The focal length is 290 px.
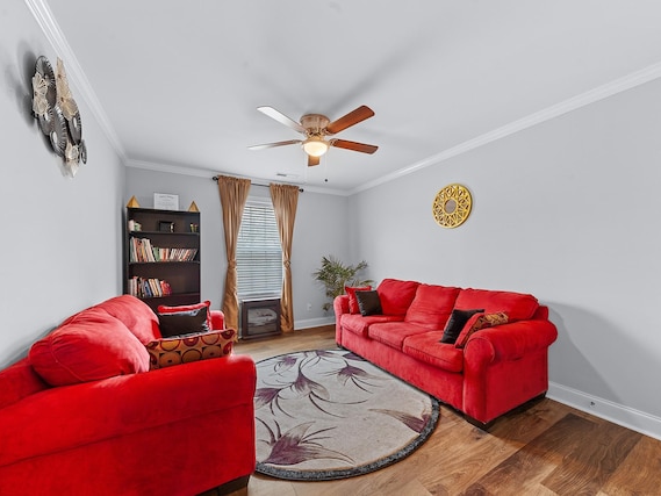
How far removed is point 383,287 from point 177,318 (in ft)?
8.67

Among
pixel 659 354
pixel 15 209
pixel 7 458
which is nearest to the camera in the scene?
pixel 7 458

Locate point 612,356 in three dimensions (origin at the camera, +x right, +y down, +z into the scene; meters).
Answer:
(2.31, 0.88, 2.37)

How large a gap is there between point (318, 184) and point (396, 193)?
4.80 feet

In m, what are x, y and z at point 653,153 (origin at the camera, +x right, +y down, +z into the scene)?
(2.43, -0.71, 2.19)

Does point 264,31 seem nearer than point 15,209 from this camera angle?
No

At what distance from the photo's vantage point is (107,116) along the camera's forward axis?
9.17ft

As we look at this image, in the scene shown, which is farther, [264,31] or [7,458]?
[264,31]

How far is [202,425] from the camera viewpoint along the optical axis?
1487 mm

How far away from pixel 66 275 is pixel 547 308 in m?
3.84

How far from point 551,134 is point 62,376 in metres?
3.99

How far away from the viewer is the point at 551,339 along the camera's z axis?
2517mm

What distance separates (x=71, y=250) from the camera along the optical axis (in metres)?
2.01

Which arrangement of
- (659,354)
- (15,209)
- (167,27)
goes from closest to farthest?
(15,209) < (167,27) < (659,354)

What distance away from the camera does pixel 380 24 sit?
1.73 m

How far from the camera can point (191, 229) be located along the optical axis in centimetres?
417

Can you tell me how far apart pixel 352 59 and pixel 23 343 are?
2520 mm

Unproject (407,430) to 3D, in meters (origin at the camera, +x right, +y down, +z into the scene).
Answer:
(0.58, 1.38, 2.19)

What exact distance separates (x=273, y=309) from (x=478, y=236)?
3323mm

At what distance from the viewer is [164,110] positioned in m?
2.71

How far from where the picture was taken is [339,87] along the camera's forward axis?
234cm

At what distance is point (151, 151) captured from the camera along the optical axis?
3.72 meters

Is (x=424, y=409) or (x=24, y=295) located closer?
(x=24, y=295)
